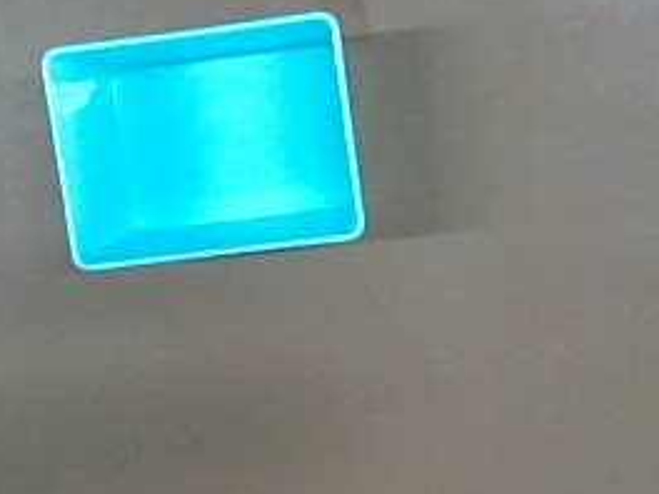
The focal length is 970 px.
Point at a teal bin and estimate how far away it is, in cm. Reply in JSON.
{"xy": [203, 140], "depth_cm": 52.9}
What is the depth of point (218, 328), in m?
0.540
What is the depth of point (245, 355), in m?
0.540
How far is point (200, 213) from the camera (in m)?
0.534
